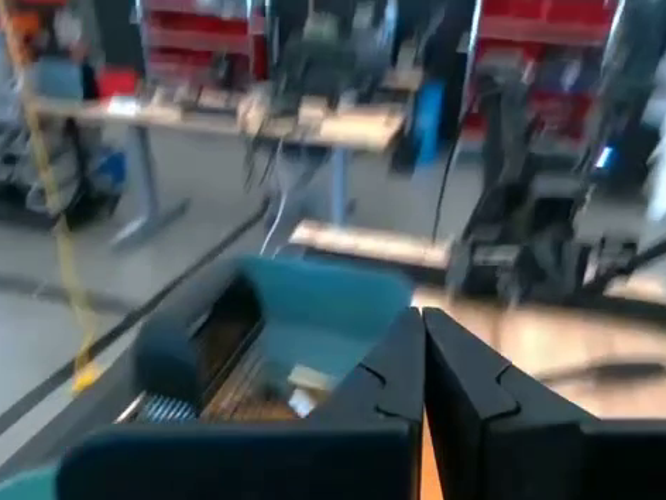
The spot at pixel (184, 264) to the spot at pixel (649, 393), how far?
A. 129cm
B. 236cm
-> B
What's the distance to the spot at pixel (625, 376) from the camera position?
A. 108cm
B. 60cm
-> B
I want to know how far the spot at pixel (387, 36) is from the spot at pixel (625, 376).
A. 362cm
B. 663cm
C. 1213cm
-> A
Find the distance between the spot at pixel (387, 36) and the camera.
A. 367cm
B. 217cm
C. 128cm
D. 76cm
-> A
Work out how far the spot at pixel (273, 415) is from the camera's viewpoint.
A. 46cm
B. 27cm
-> A
Camera distance of the spot at pixel (649, 393)?
A. 57cm
B. 84cm
C. 26cm
D. 39cm
-> A
depth from camera for the spot at pixel (134, 480)
No need to be exact.
-> 4cm
